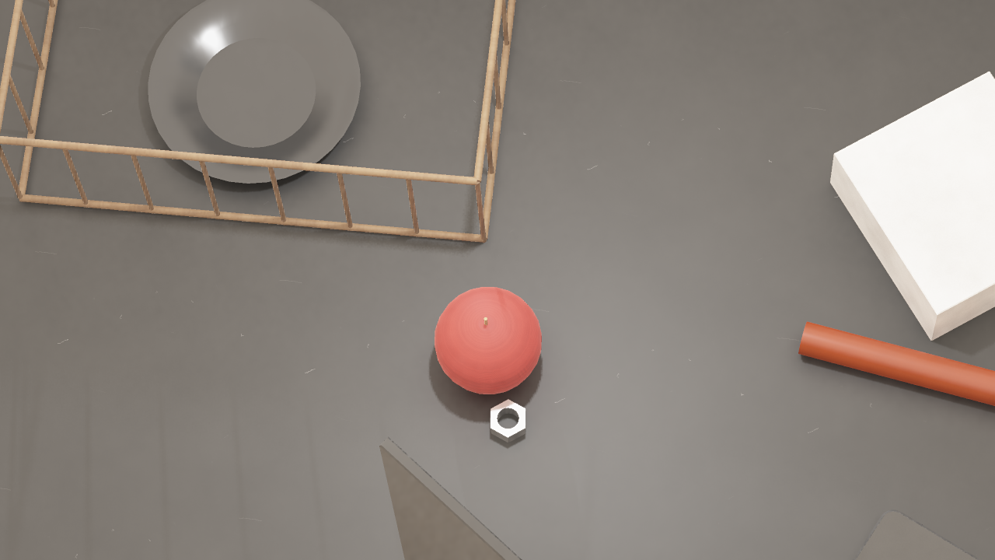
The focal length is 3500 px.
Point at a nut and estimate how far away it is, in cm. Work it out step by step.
Pixel: (504, 410)
Edge pixels: (508, 400), (508, 442)
Apparent span = 442 - 400 = 42 px
Actual span: about 3.2 cm
Depth = focal length * actual span / apparent span = 3500 * 3.2 / 42 = 266.7 cm
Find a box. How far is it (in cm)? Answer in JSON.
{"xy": [930, 203], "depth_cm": 258.7}
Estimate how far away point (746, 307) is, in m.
2.62
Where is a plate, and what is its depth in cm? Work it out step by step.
Pixel: (254, 85)
Edge pixels: (150, 67), (360, 86)
Apparent span = sqrt((360 - 150)^2 + (86 - 67)^2) = 211 px
Actual span: about 16.2 cm
Depth = focal length * actual span / apparent span = 3500 * 16.2 / 211 = 268.7 cm
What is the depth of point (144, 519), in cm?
258.4
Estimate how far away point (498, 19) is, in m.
2.58
